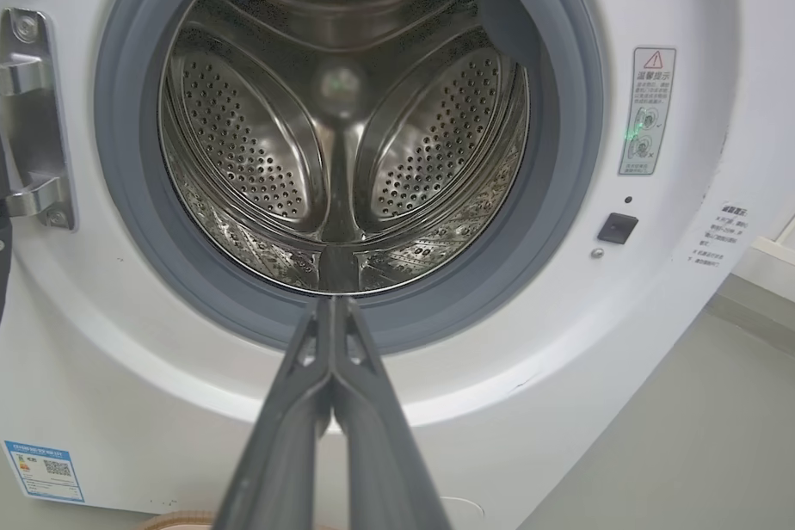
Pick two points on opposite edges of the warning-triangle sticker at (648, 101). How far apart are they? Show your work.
Actual span: about 8.1 cm
Edges: (639, 174), (655, 47)
Span in the image = sqrt((655 - 639)^2 + (174 - 47)^2) = 128 px
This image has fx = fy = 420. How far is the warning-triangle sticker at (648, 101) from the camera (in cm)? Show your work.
Depth = focal length * actual span / span in the image = 420 * 8.1 / 128 = 26.6 cm
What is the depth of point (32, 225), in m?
0.315
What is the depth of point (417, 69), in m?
0.610
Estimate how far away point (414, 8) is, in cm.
55.9
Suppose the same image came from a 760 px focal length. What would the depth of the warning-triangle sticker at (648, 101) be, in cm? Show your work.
Depth = focal length * actual span / span in the image = 760 * 8.1 / 128 = 48.1 cm
